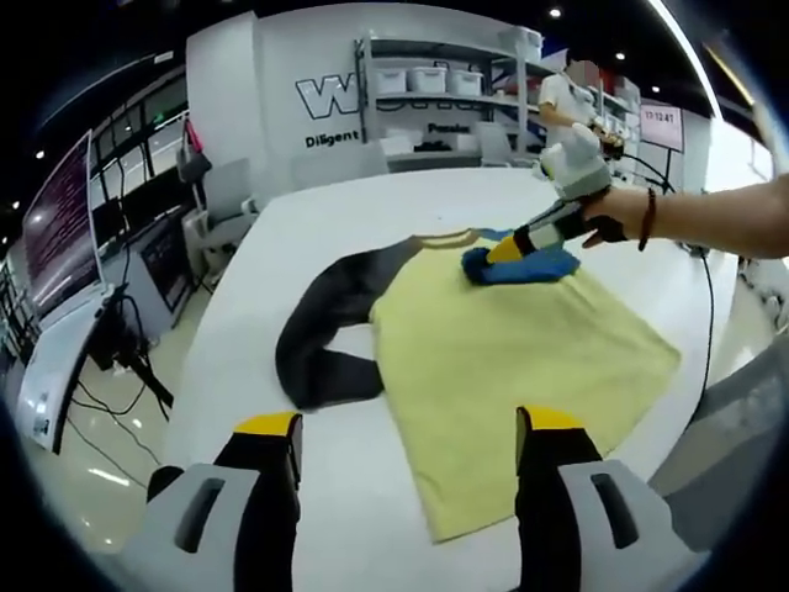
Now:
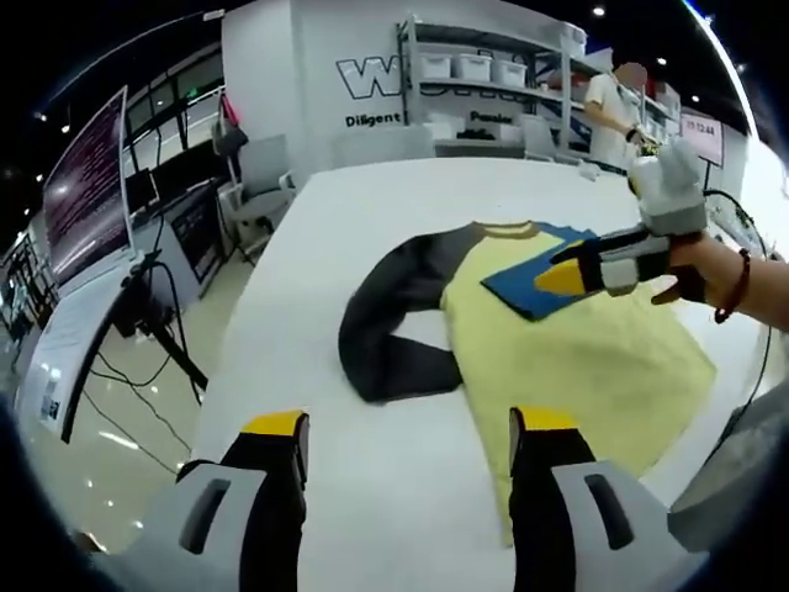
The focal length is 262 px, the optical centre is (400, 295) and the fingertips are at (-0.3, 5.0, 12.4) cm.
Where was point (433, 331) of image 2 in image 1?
[362, 343]
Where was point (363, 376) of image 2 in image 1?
[297, 388]
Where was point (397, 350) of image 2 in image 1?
[328, 363]
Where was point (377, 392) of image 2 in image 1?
[310, 402]
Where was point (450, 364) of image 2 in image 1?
[374, 372]
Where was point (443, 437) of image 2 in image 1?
[370, 441]
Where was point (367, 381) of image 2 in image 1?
[301, 393]
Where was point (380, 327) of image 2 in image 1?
[313, 343]
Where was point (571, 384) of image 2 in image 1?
[498, 382]
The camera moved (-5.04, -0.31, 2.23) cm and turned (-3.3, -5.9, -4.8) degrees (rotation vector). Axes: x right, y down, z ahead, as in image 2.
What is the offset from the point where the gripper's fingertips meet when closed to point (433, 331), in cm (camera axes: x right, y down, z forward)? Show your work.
In image 1: (362, 343)
Lens distortion: small
With the camera's turn undone = (362, 343) rotated by (3.3, 5.9, 4.8) degrees = (386, 325)
Disparity in x = 386 − 433 = -47 px
Pixels from centre = 386 − 400 = -14 px
Depth = (focal length × move right − pixels from centre × move ahead) ÷ disparity = (262 × (-5.04) − (-14) × 2.23) ÷ (-47) = (-1320.48 − (-31.22)) ÷ (-47) = -1289.26 ÷ (-47) = 27.4 cm
Right of the camera = (x − centre x) × depth ÷ focal length = (433 − 400) × 27.4 ÷ 262 = 3.5 cm
Down from the camera = (y − centre y) × depth ÷ focal length = (331 − 295) × 27.4 ÷ 262 = 3.8 cm
From the fingertips = (right, down, depth) − fingertips = (3.5, 3.8, 27.4) − (-0.3, 5.0, 12.4) = (3.8, -1.2, 15.0) cm
Between the fingers? no
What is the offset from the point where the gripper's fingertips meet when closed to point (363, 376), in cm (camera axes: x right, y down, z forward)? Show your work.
In image 1: (297, 388)
Lens distortion: too large to triangulate
Depth by eye ≈ 21.7 cm
Right of the camera ≈ -3.2 cm
Down from the camera ≈ 7.0 cm
From the fingertips = (right, down, depth) − fingertips = (-3.2, 7.0, 21.7) − (-0.3, 5.0, 12.4) = (-2.9, 2.0, 9.3) cm
Between the fingers? no
